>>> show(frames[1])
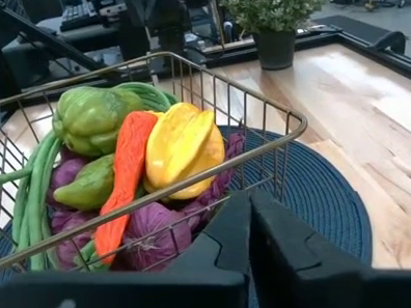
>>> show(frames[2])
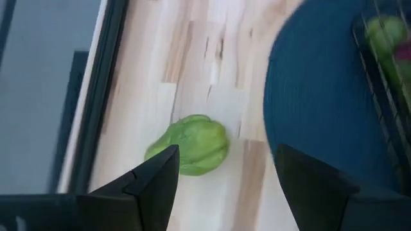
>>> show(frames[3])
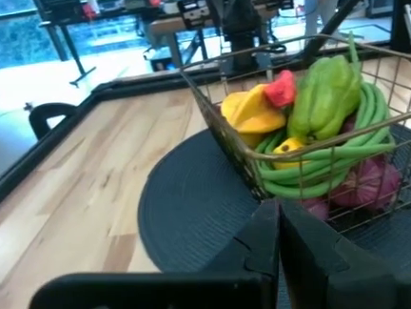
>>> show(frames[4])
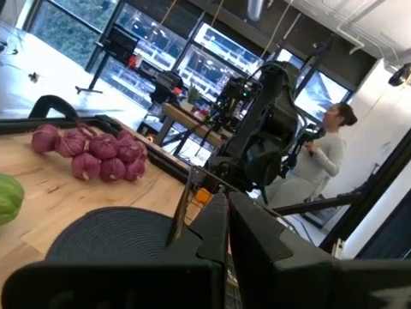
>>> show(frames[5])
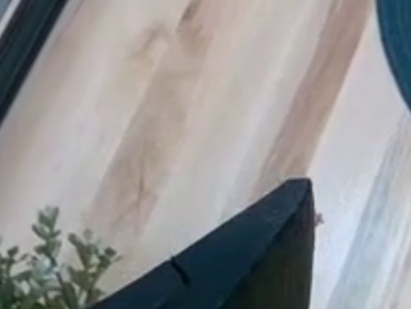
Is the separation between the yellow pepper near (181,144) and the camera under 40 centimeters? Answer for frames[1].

Yep

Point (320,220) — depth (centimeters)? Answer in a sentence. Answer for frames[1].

Point (320,220) appears at a camera distance of 31.2 centimeters.

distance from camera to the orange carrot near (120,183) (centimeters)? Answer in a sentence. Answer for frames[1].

The camera is separated from the orange carrot near (120,183) by 24.8 centimeters.

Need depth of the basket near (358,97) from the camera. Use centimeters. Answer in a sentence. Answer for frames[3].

In camera coordinates, the basket near (358,97) has a depth of 27.6 centimeters.

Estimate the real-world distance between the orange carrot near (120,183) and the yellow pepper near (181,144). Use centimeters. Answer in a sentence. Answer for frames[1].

The real-world distance between the orange carrot near (120,183) and the yellow pepper near (181,144) is approximately 6.0 centimeters.

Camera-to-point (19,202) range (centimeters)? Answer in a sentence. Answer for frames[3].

The depth at point (19,202) is 46.7 centimeters.

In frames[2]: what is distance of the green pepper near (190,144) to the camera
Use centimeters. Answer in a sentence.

The range from the camera to the green pepper near (190,144) is 21.7 centimeters.

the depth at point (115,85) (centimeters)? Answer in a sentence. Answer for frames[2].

The image puts point (115,85) at a depth of 29.4 centimeters.

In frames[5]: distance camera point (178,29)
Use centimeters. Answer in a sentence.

The depth at point (178,29) is 48.8 centimeters.

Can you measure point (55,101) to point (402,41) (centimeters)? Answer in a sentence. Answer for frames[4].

The distance separating point (55,101) and point (402,41) is roughly 462.8 centimeters.

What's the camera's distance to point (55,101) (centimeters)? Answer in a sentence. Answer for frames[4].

Point (55,101) appears at a camera distance of 65.7 centimeters.

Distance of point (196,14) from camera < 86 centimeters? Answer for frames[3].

Yep

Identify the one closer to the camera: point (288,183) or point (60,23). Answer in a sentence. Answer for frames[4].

The nearer to the camera, of point (288,183) and point (60,23), is point (288,183).

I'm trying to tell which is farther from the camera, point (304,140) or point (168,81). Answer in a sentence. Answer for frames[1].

Depth comparison of point (304,140) and point (168,81): the farther is point (168,81).

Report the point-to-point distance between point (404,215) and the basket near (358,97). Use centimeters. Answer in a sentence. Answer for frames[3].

The direct distance between point (404,215) and the basket near (358,97) works out to 12.4 centimeters.

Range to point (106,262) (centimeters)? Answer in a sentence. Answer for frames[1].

Seen from the camera, point (106,262) lies at a depth of 21.3 centimeters.

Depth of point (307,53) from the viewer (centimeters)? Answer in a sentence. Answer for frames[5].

The depth at point (307,53) is 44.3 centimeters.

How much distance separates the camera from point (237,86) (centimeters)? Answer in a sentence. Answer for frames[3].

Measured from the camera, point (237,86) is 69.3 centimeters away.

